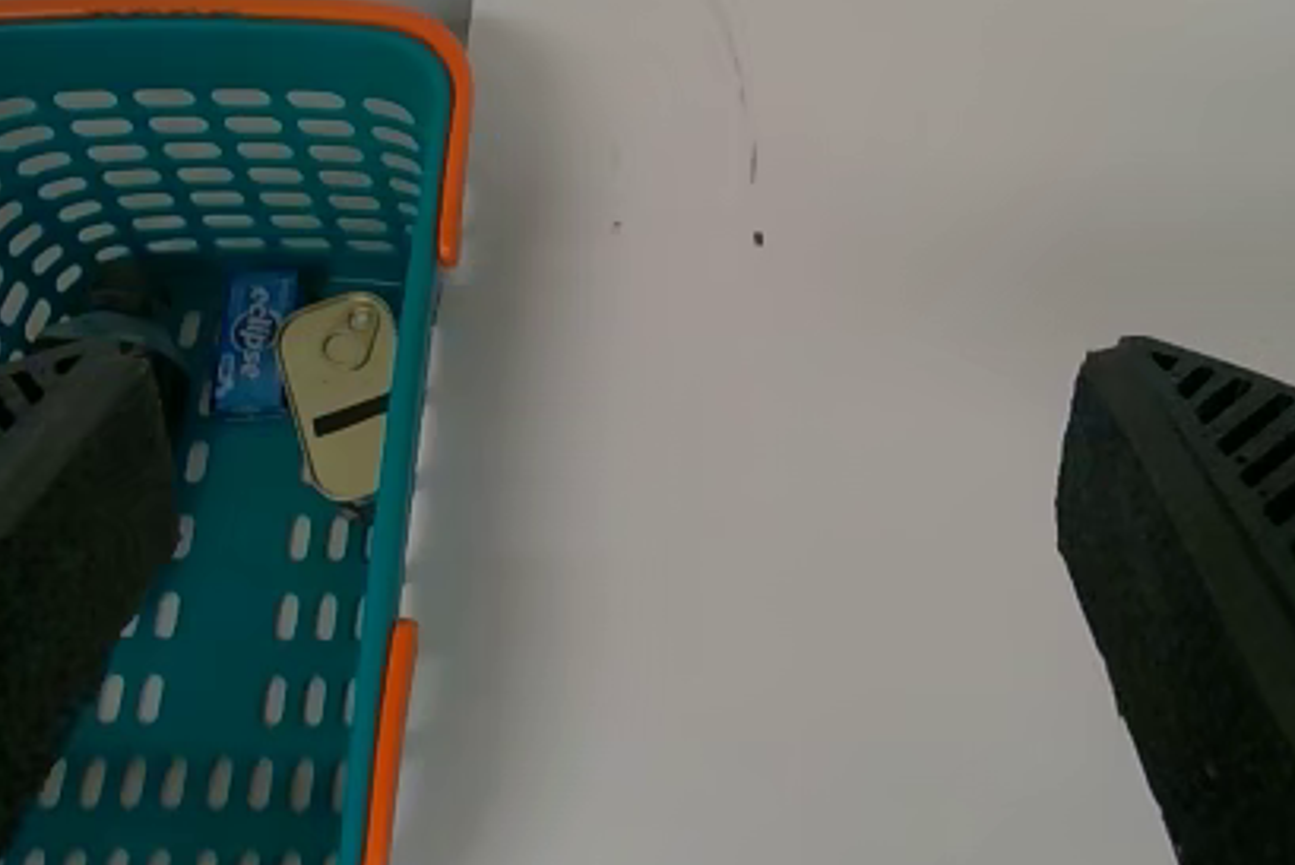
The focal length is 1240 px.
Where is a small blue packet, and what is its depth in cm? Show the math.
Pixel: (264, 299)
Endpoints: (244, 417), (265, 272)
Apparent span = √((265 − 244)² + (417 − 272)²) = 147 px
Actual span ≈ 7.4 cm
Distance from the camera = focal length × actual span / apparent span = 1240 × 7.4 / 147 = 62.4 cm
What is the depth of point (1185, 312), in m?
0.493
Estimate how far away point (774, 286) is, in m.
0.499
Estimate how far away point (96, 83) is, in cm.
52.5
